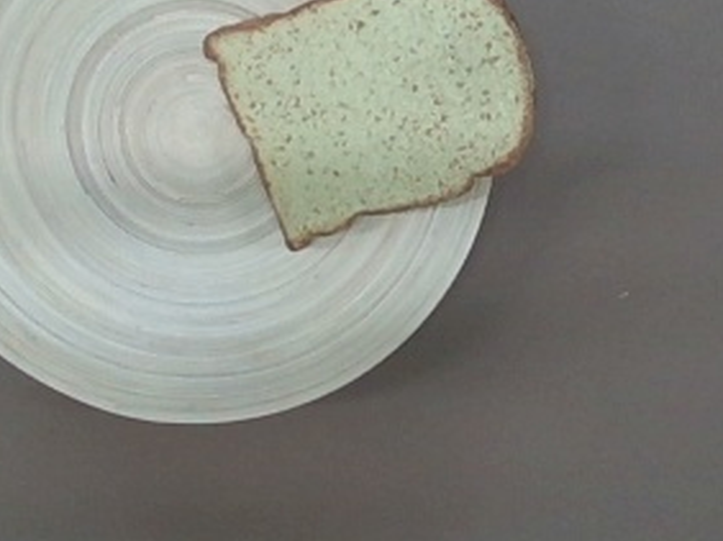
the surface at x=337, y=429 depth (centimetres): 57
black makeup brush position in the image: not in frame
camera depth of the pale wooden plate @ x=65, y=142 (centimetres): 50
